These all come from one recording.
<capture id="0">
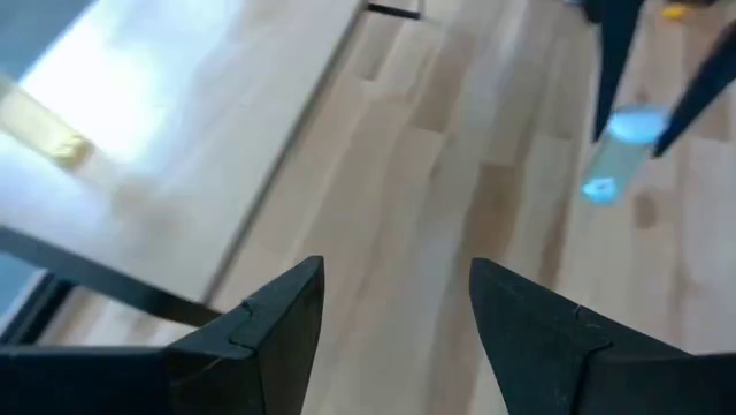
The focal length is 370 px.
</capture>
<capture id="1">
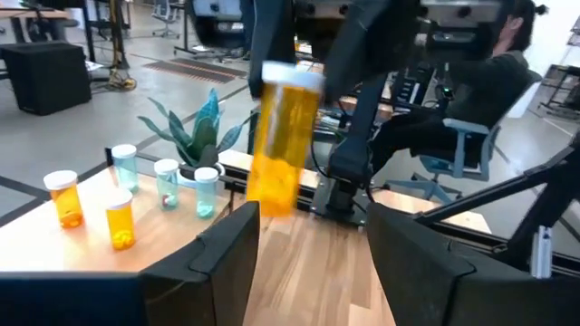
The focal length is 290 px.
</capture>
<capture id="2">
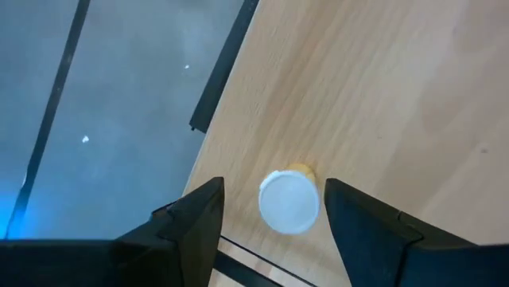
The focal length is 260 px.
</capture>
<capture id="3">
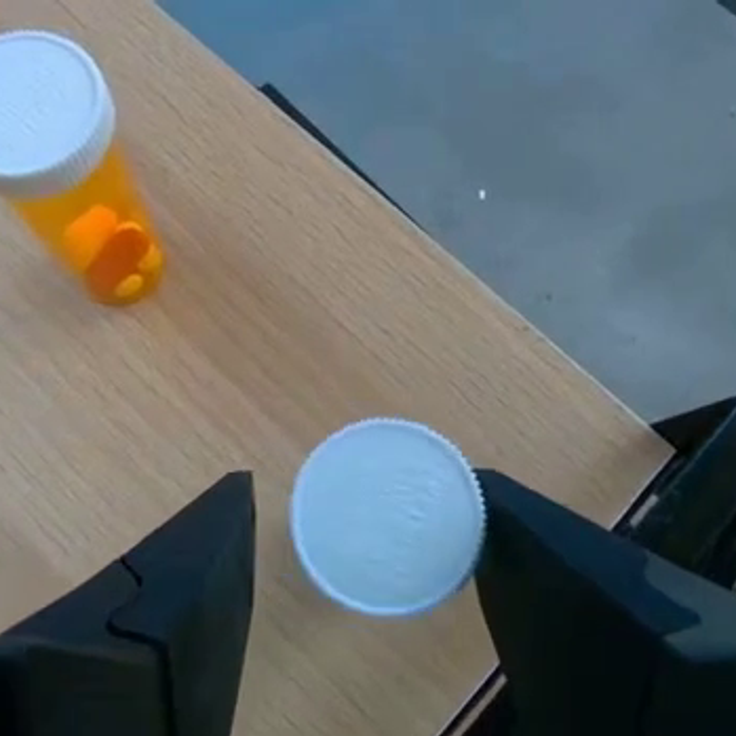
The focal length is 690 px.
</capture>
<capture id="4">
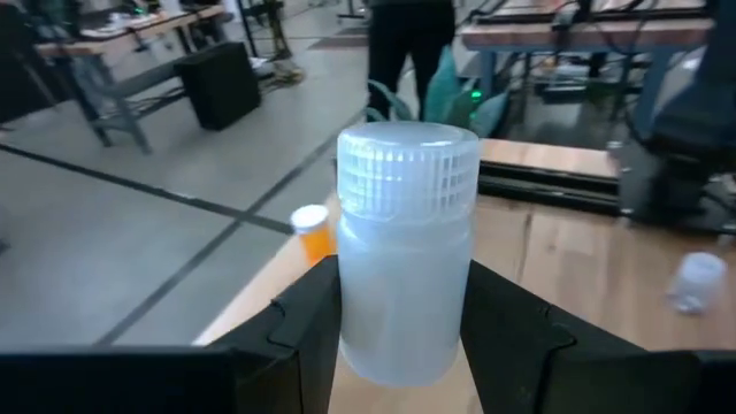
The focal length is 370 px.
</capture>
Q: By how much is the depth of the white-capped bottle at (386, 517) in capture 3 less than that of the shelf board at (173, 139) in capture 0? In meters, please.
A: 0.131 m
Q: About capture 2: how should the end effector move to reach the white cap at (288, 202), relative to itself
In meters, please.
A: right 0.004 m; down 0.005 m; back 0.001 m
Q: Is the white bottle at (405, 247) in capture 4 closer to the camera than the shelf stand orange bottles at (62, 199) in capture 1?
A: yes
